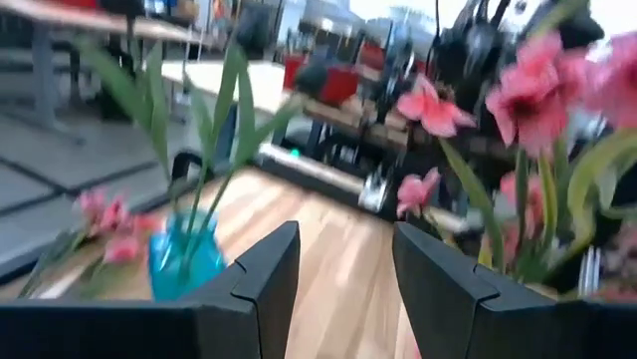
What is the distance between the camera and the spot at pixel (160, 246) (centimetres)? Leave out the unit. 31.4
Which object lies further away from the lens, the spot at pixel (34, 104) or the spot at pixel (153, 85)? spot at pixel (34, 104)
Find the depth of the spot at pixel (322, 283). I need it in centimetres. Leave out the unit. 48.3
hey which is further back, the spot at pixel (327, 320) or the spot at pixel (63, 101) spot at pixel (63, 101)
Give me the depth of the spot at pixel (472, 290). I need it in centimetres. Leave out the unit. 6.4
What's the spatial distance between the spot at pixel (153, 85) and the spot at pixel (327, 320) (centimetres)? Leave out the unit. 33.8
Length of the straight line joining the spot at pixel (63, 101) and the spot at pixel (160, 246) (centimetres)? Leave out the unit. 371.2
